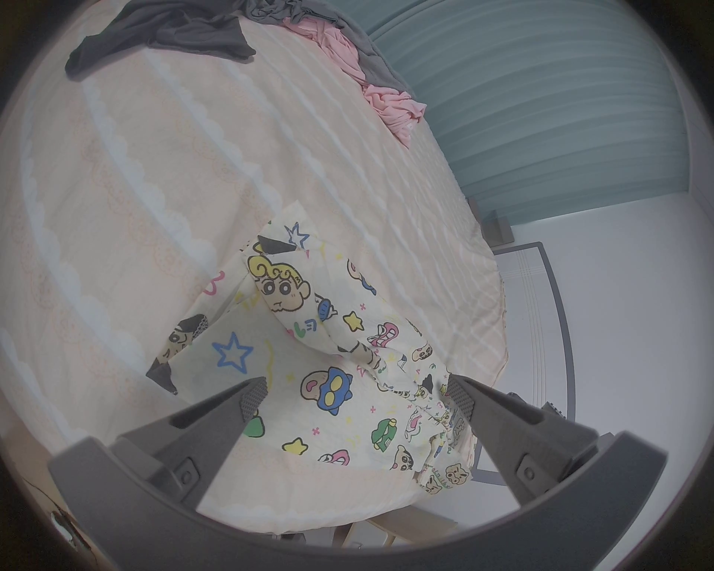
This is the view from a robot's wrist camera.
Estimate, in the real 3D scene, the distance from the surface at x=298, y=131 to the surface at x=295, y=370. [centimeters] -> My estimate is 25.2 cm.
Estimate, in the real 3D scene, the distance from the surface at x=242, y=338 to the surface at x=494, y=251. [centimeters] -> My estimate is 166.5 cm.
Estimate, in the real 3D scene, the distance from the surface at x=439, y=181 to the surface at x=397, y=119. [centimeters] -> My estimate is 35.4 cm.
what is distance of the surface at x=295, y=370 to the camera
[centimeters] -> Estimated at 13.4 cm.
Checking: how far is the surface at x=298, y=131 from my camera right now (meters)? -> Approximately 0.184 m.
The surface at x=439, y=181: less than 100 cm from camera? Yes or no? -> Yes
